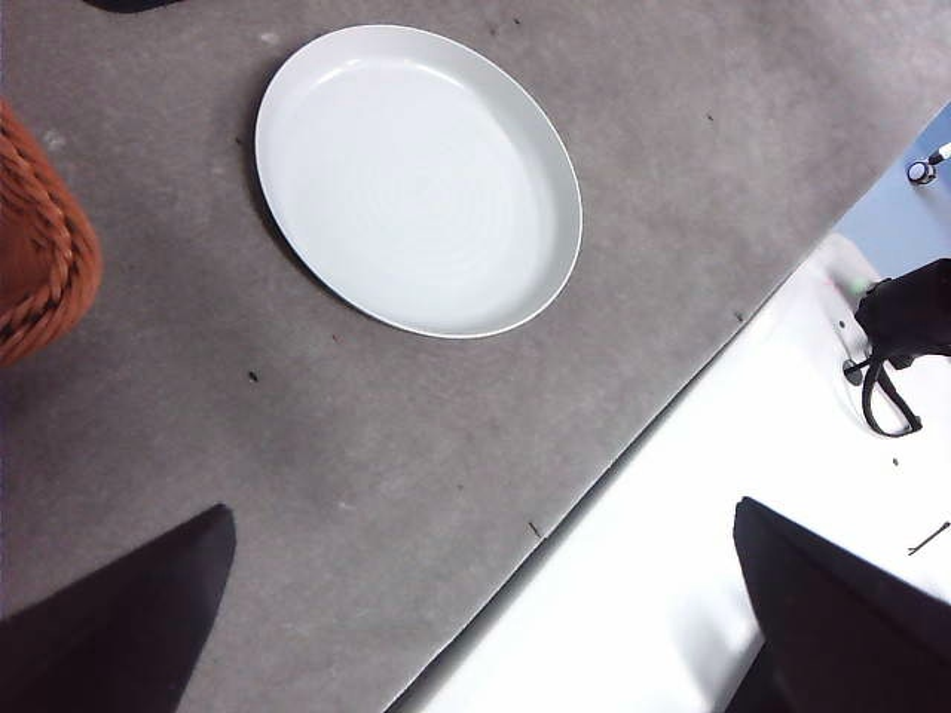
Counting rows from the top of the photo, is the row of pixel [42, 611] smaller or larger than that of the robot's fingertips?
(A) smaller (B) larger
B
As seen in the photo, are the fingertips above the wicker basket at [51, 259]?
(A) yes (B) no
B
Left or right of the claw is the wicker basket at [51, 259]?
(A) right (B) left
B
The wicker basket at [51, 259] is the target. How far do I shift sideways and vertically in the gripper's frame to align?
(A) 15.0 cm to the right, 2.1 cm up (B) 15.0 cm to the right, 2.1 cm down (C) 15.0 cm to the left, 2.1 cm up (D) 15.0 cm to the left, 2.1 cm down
C
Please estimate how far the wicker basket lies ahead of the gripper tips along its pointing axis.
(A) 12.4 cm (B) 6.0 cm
A
